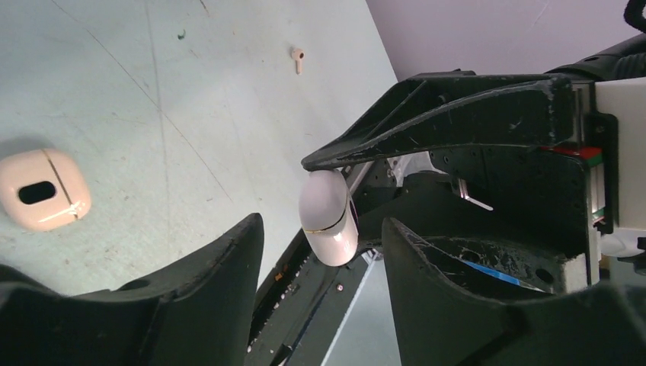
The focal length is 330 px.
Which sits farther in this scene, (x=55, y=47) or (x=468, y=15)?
(x=468, y=15)

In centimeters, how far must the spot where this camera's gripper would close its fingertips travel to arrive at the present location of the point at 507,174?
8.9

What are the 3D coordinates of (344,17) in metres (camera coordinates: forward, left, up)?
(0.517, -0.031, 0.264)

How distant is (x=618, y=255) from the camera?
35.5 cm

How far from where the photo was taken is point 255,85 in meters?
0.378

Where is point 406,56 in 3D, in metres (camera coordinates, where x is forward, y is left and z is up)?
(0.650, -0.161, 0.254)

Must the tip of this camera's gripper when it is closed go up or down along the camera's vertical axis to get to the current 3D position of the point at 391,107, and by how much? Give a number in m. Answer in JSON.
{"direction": "up", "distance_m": 0.061}

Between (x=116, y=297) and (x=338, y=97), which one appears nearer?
(x=116, y=297)

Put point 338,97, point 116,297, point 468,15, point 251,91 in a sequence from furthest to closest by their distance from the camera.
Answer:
1. point 468,15
2. point 338,97
3. point 251,91
4. point 116,297

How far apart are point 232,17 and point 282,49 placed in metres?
0.074

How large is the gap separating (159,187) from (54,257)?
89mm

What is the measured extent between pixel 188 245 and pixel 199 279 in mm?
251

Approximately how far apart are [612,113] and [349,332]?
1.469ft

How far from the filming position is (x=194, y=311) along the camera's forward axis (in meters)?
0.075

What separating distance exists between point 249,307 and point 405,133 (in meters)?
0.099

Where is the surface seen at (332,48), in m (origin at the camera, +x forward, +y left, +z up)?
(0.490, -0.011, 0.203)

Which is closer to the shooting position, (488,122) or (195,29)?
(488,122)

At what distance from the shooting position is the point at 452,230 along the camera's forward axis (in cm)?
16.2

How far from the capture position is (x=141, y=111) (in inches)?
11.10

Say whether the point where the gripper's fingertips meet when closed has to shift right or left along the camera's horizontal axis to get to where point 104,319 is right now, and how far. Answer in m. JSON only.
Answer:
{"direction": "left", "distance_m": 0.029}

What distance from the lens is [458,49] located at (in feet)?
1.955

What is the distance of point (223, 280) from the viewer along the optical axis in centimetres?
9.5

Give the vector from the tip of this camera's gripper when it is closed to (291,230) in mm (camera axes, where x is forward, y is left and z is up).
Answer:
(260, 40, -41)

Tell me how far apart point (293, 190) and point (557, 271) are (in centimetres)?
31.7

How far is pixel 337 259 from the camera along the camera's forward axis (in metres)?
0.163

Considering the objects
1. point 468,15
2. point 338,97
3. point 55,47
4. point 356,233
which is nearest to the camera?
point 356,233

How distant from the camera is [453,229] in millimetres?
163
